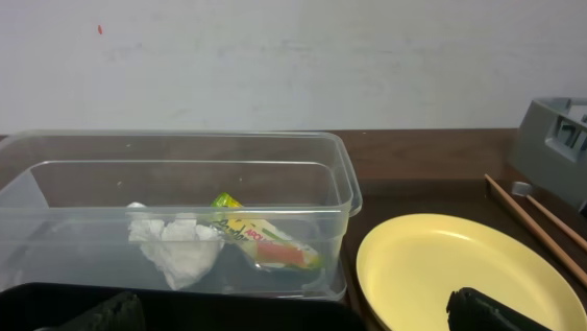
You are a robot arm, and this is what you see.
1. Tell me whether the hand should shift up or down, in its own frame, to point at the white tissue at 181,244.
down
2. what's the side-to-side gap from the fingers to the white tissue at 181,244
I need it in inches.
left: 3.3
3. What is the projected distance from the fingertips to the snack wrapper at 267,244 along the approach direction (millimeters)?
144
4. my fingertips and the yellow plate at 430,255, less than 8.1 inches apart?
Nope
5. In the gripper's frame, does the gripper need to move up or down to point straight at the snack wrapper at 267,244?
down
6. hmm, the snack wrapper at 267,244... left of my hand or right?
left
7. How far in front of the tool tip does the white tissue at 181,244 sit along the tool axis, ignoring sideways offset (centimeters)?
14.1
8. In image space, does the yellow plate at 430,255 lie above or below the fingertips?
Above
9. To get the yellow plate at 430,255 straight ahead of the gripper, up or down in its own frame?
down
